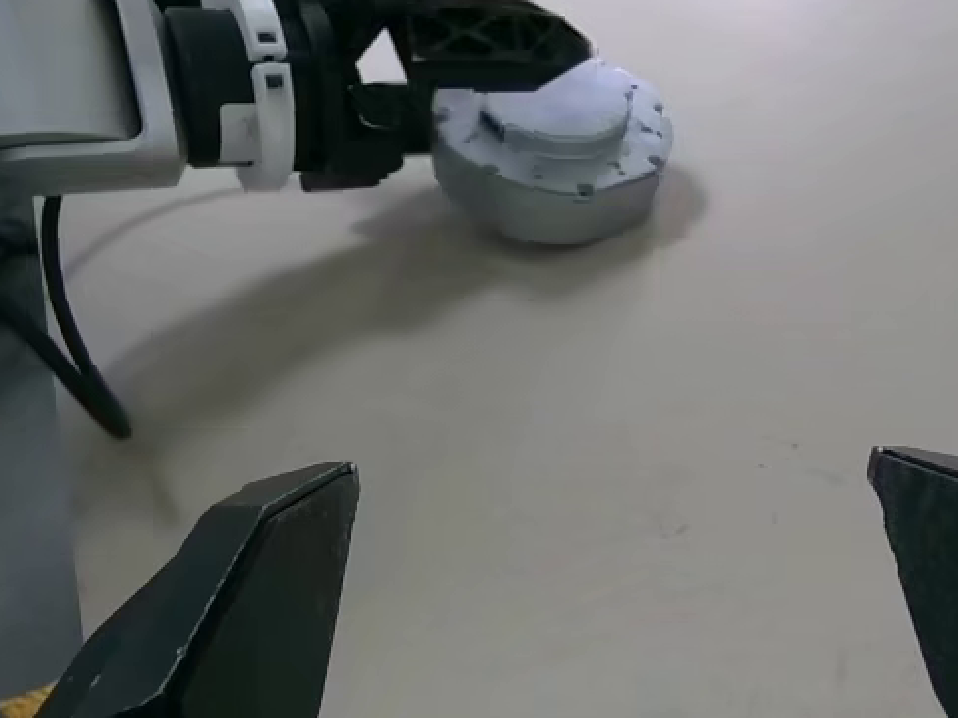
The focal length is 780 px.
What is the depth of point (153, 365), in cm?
26.3
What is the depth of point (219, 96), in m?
0.232
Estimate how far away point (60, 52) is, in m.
0.212
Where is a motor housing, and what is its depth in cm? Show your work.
Pixel: (538, 201)
Opposite edges: (441, 184), (671, 129)
Size in pixels = √((671 - 441)² + (184 - 129)²) = 236 px
Real size ≈ 9.0 cm
Depth = focal length × real size / size in pixels = 780 × 9.0 / 236 = 29.7 cm
